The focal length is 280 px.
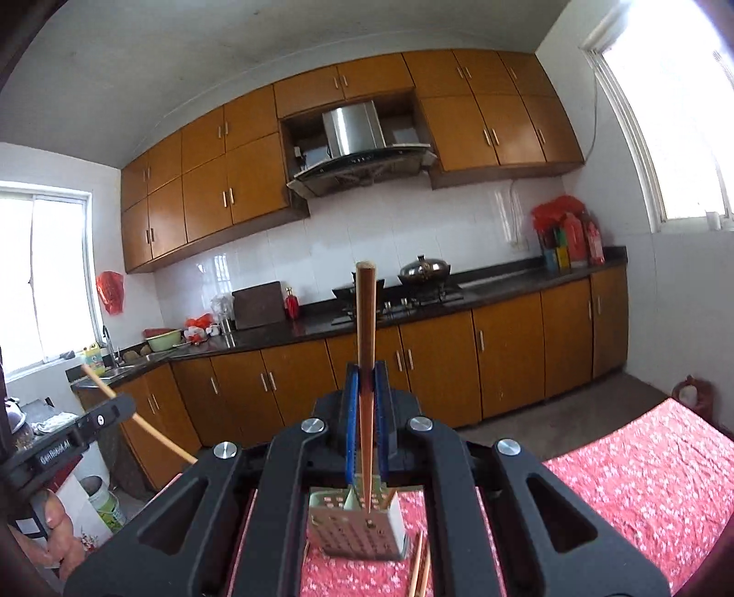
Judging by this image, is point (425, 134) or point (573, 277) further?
point (425, 134)

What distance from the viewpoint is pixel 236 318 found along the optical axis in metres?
1.984

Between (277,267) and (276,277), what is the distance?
0.071 meters

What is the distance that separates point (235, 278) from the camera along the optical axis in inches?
80.60

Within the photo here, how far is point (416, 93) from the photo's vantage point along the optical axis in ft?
4.692

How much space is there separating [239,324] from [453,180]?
1829 mm

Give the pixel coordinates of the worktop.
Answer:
(642,482)

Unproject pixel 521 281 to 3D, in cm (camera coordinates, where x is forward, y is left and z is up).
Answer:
(149.4, -91.6, 9.9)

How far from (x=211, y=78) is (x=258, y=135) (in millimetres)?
862

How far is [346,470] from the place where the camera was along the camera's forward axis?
65 millimetres

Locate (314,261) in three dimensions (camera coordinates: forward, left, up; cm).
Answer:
(197.3, 36.7, 25.8)

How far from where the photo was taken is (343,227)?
193.2 cm

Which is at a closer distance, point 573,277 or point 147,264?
point 573,277

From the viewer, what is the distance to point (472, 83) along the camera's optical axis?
1.380 meters

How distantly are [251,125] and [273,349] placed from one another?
4.775 feet

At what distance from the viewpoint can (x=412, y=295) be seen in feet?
5.353

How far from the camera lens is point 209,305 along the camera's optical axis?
2092 mm

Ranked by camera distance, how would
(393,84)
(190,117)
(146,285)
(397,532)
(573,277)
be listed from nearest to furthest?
(397,532), (573,277), (393,84), (190,117), (146,285)

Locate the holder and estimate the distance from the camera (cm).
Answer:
(358, 528), 26.9 cm
